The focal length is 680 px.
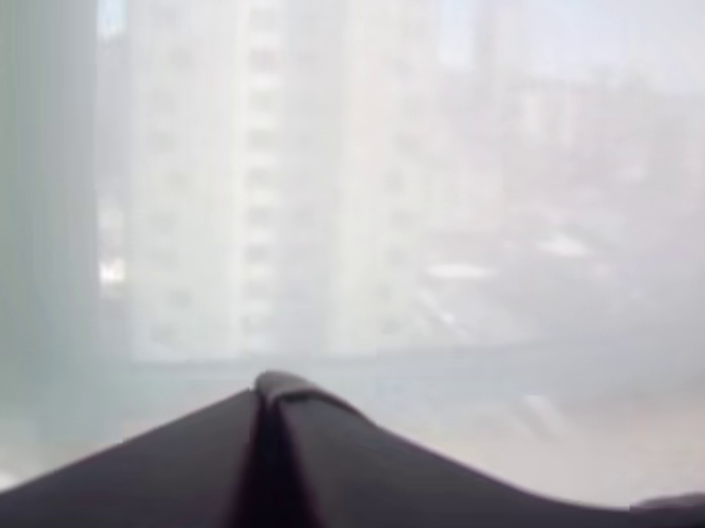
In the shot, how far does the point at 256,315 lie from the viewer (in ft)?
2.602

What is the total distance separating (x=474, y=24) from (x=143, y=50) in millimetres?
377

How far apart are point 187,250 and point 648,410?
76.0 cm

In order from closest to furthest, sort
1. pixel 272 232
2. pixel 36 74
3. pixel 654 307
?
pixel 36 74
pixel 272 232
pixel 654 307

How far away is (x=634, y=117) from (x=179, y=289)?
625 millimetres

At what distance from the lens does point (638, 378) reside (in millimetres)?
988

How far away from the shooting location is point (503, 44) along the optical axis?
30.33 inches

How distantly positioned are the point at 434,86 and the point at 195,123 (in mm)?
275

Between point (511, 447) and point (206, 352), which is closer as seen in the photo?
point (206, 352)

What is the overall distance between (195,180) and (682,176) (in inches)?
26.38

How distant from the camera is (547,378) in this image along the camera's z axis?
93.6cm

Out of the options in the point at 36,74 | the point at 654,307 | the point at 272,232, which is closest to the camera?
the point at 36,74

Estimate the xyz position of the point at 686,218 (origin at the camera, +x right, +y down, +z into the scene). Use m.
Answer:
(0.494, -0.061, 0.921)

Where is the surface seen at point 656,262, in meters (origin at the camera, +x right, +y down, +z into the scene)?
(0.445, 0.001, 0.928)

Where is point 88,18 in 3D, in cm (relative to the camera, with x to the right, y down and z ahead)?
(-27.3, -25.8, 64.5)

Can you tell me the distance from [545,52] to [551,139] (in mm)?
109

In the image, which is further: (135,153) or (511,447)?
(511,447)

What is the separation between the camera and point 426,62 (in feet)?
2.470

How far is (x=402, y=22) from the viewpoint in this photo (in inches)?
28.86

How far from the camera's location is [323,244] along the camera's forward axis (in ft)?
2.585

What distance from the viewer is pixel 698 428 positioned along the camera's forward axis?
1068 mm

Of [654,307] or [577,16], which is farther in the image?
[654,307]

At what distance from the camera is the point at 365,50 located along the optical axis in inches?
28.83
